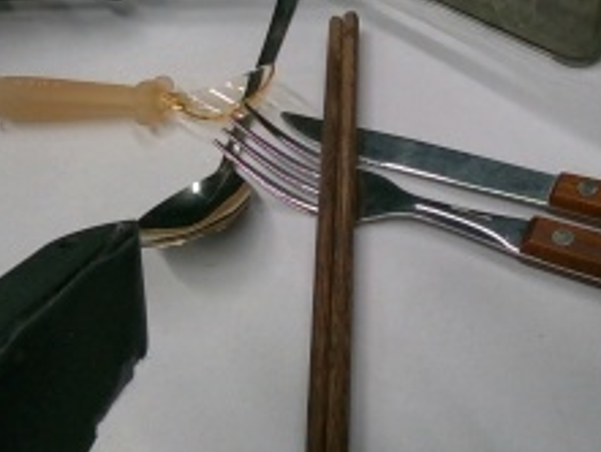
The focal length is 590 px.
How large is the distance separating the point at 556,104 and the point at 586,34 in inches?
1.15

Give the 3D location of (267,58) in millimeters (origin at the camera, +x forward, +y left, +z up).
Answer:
(258, 14, 73)

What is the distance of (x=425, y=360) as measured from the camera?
6.11 inches

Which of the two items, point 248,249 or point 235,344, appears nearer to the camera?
point 235,344

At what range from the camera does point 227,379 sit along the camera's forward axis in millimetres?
165

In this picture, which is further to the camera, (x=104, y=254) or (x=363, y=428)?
(x=363, y=428)

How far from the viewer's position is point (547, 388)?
0.470 feet

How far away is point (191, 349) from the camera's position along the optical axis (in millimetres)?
173

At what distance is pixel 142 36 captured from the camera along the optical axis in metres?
0.292

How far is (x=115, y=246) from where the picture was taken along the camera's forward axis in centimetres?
8.3

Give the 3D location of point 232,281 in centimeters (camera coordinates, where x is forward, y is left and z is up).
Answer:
(18.5, 2.0, -1.7)

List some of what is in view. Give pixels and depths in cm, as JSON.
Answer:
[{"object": "fork", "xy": [431, 208], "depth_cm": 18.3}, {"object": "metal spoon", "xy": [199, 202], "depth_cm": 19.1}, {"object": "knife", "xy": [550, 189], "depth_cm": 17.5}]

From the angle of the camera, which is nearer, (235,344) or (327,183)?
(235,344)

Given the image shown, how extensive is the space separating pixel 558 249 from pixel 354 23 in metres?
0.138

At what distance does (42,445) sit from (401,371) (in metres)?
0.102

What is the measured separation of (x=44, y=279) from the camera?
7.3 cm

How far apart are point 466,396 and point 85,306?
103 mm

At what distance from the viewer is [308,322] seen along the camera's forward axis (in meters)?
0.171
